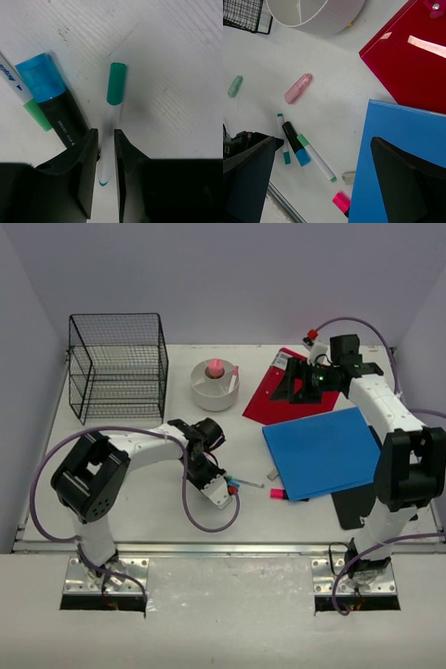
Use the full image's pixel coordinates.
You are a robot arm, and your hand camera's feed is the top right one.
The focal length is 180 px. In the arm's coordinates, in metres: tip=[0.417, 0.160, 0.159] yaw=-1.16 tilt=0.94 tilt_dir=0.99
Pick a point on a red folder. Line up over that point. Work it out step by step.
Red folder: at (425, 65)
Going straight down, the gripper lands at: (384, 120)
Offset right in the picture ≈ 0.048 m
Offset up in the picture ≈ 0.076 m
Picture right, in the arm's axes = (cos(yaw), sin(yaw)) = (cos(-1.16), sin(-1.16)) = (0.399, -0.917)
Picture up, in the arm's axes = (-sin(yaw), cos(yaw)) = (0.917, 0.399)
Move = offset right × picture right + offset up × picture up = 0.048 × (0.399, -0.917) + 0.076 × (0.917, 0.399) = (0.089, -0.014) m
Goal = tip + move = (0.417, 0.160) + (0.089, -0.014) = (0.506, 0.146) m
Distance to move = √(0.089² + (-0.014)²) = 0.090 m
Already lined up (within 0.02 m)? 0.090 ≥ 0.02, so no
